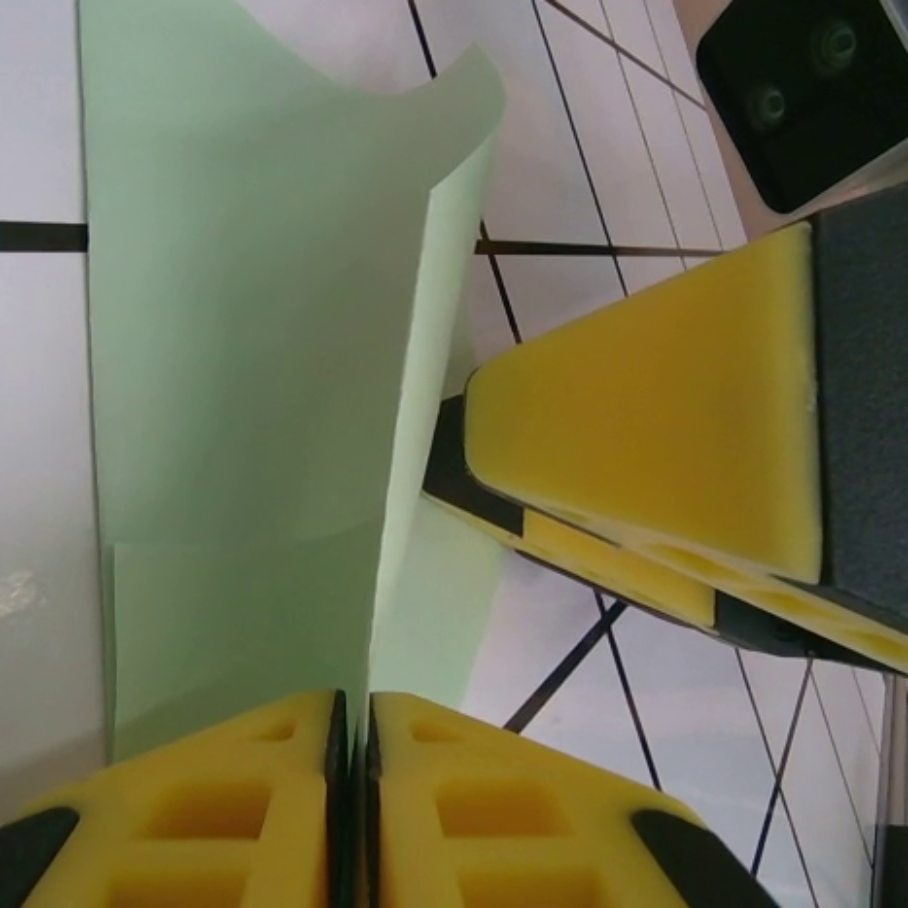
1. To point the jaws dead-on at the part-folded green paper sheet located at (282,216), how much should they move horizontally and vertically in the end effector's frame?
Left by 0.012m, up by 0.048m.
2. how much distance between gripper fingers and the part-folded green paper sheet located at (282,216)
0.086m.
